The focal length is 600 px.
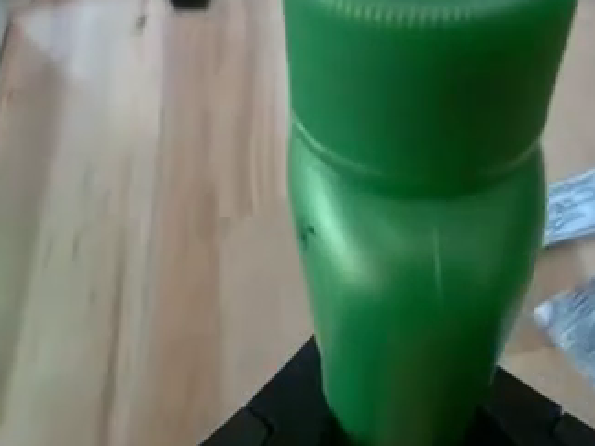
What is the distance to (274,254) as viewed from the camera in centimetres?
24.0

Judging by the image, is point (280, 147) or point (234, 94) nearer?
point (280, 147)

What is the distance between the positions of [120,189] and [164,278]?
63mm

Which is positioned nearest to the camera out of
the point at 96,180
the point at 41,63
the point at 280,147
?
the point at 280,147

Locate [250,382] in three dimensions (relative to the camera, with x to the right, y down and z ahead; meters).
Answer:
(-0.017, 0.057, 0.209)

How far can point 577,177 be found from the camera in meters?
0.220

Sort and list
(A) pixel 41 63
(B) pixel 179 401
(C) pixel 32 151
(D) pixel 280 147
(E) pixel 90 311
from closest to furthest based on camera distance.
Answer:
(B) pixel 179 401 < (E) pixel 90 311 < (D) pixel 280 147 < (C) pixel 32 151 < (A) pixel 41 63

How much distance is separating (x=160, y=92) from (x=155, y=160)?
5.0cm

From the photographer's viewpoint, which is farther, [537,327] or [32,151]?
[32,151]

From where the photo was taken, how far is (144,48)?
1.166 feet

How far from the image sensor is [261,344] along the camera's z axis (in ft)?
0.713

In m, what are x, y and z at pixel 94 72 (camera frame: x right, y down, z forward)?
(-0.116, -0.086, 0.355)

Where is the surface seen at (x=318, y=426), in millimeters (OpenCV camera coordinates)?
(2, 24, 69)

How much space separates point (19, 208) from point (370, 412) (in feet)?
0.924

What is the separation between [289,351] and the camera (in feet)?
0.696

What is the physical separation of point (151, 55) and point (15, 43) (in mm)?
115

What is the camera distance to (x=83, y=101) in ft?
1.118

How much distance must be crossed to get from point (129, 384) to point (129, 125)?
14.7 cm

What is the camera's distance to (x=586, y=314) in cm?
17.3

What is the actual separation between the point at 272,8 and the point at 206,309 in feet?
0.622

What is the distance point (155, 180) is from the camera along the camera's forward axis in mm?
286

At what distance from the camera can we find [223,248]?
249mm
